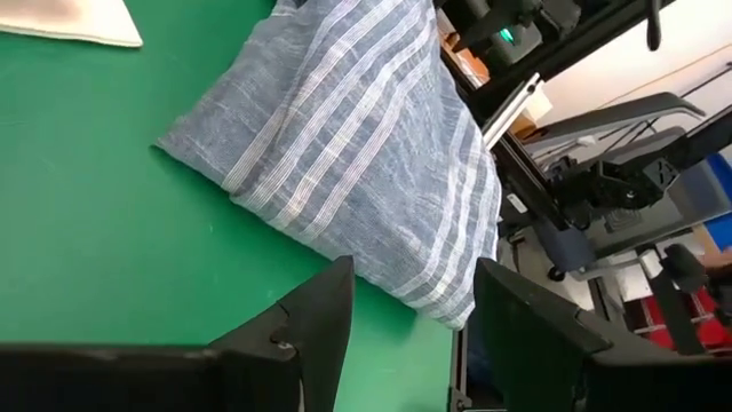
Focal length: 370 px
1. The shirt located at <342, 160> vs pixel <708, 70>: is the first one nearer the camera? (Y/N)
Y
